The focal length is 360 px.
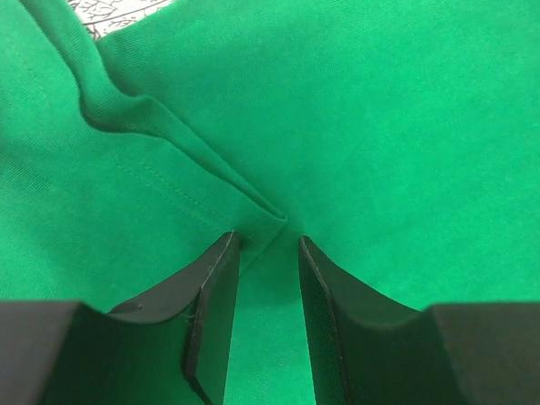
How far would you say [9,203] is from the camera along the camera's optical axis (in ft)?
0.437

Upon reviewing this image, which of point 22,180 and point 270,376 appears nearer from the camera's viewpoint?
point 22,180

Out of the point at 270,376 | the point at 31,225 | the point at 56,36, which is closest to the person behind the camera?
the point at 56,36

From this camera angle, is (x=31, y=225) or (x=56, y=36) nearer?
(x=56, y=36)

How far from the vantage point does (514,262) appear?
5.86 inches

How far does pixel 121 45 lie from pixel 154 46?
0.038 feet

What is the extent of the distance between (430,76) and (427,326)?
0.393 ft

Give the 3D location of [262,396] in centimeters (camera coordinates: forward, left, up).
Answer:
(17.8, 0.4, -9.7)

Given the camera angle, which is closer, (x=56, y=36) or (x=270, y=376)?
(x=56, y=36)

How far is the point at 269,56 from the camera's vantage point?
128mm

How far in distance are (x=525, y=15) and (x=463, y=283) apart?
0.104m

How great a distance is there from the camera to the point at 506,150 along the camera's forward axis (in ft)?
0.444

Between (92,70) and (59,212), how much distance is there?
2.23 inches

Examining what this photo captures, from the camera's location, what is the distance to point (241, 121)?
0.135 metres

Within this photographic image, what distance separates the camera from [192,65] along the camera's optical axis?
12.9cm

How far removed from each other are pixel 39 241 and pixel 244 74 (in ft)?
0.336

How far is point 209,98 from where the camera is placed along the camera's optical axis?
0.435 feet

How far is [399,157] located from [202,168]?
7.6 centimetres

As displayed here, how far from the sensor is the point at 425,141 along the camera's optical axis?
0.136m

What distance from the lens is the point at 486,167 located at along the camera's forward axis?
138 millimetres

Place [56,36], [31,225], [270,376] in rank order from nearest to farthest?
[56,36] → [31,225] → [270,376]

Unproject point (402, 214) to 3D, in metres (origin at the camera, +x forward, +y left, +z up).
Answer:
(0.145, -0.054, -0.005)

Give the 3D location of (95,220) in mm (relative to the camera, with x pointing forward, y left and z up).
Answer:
(142, 69, -7)
